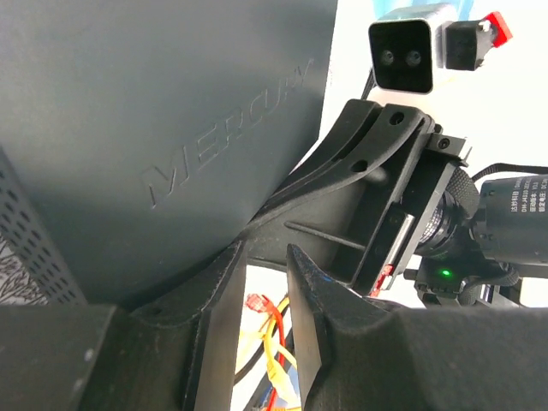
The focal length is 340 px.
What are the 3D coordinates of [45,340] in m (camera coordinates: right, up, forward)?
(-0.021, -0.012, 0.031)

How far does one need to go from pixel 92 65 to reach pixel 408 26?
176 millimetres

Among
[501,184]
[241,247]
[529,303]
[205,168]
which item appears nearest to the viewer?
[205,168]

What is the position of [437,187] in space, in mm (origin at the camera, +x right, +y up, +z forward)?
(90, 11, 176)

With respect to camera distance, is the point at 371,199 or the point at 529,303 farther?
the point at 529,303

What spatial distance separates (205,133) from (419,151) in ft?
0.398

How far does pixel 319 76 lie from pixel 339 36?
11.1 centimetres

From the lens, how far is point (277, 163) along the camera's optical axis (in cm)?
16.3

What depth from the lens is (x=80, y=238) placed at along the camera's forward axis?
75 millimetres

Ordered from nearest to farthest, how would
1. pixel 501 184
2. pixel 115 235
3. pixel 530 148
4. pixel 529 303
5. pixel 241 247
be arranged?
pixel 115 235 < pixel 241 247 < pixel 501 184 < pixel 529 303 < pixel 530 148

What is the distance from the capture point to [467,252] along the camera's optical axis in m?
0.247

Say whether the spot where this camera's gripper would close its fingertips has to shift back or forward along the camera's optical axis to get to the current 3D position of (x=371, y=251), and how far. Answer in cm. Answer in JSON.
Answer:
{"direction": "forward", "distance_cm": 2.9}

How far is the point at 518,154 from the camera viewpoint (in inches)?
22.36

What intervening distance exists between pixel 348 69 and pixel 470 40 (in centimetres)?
14.6

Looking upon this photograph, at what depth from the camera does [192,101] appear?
0.292 feet

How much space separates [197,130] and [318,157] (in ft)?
0.322

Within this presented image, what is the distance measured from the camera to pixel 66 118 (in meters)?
0.061

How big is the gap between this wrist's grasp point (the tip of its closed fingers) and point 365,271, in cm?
6.3

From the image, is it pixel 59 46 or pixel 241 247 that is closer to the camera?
pixel 59 46

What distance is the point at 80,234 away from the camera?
2.92 inches

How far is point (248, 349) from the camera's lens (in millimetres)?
301

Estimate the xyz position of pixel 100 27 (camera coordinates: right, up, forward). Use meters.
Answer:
(-0.030, 0.033, 0.060)

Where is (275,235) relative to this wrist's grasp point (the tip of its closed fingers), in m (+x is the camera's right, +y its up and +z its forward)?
(0.005, 0.005, 0.012)

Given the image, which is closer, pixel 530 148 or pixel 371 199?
pixel 371 199

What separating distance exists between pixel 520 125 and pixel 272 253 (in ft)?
1.928

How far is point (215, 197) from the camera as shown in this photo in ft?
0.401

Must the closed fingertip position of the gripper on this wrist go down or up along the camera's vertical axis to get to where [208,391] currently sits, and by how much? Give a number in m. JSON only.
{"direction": "down", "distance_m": 0.020}
